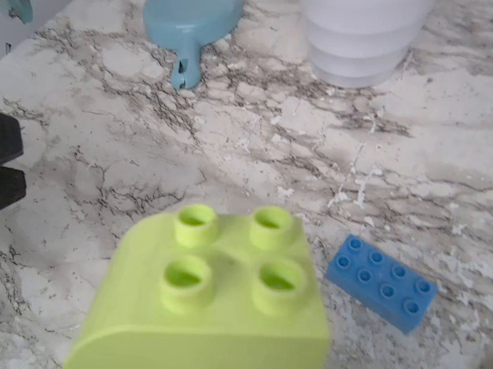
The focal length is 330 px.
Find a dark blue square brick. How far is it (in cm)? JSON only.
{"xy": [392, 290], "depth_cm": 21.8}
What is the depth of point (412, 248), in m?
0.252
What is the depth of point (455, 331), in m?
0.220
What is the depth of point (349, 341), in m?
0.227
